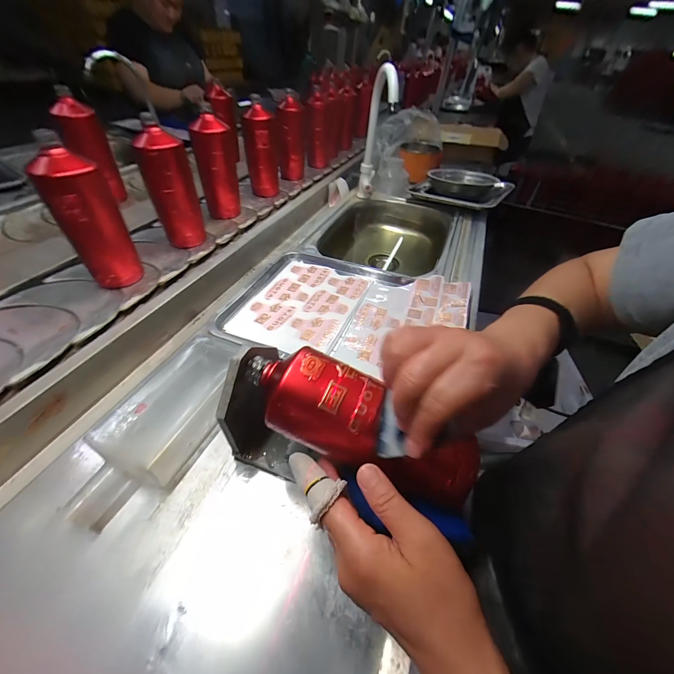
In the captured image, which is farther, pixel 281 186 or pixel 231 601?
pixel 281 186

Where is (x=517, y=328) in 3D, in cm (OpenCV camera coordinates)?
(15.7, -0.7, 26.1)

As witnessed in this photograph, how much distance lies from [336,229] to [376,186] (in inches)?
8.90

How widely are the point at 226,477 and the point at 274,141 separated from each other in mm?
831

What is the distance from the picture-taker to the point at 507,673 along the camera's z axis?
0.164 meters

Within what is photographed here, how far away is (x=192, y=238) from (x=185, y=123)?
3.022 feet

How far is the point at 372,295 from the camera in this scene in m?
0.564

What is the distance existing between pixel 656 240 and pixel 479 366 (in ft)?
0.768

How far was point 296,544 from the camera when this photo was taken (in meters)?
0.282

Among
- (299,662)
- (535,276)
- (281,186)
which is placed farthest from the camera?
(535,276)

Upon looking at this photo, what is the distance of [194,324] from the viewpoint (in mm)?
543

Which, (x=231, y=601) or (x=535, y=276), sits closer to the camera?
(x=231, y=601)

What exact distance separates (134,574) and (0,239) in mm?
707

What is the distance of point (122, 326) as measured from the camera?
0.432 metres

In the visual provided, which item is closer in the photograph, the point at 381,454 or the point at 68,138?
the point at 381,454

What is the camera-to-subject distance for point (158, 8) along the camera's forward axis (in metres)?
1.281

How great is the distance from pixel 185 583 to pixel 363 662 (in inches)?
6.23

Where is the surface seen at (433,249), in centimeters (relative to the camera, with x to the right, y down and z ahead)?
(27.8, -25.3, 86.8)

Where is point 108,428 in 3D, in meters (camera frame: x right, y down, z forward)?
(-0.239, 0.095, 0.313)

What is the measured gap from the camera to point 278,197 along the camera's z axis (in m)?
0.821

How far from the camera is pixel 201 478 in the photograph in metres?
0.325

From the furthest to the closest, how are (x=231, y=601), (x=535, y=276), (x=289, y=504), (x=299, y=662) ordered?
1. (x=535, y=276)
2. (x=289, y=504)
3. (x=231, y=601)
4. (x=299, y=662)

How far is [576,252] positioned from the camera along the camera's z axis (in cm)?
217.7
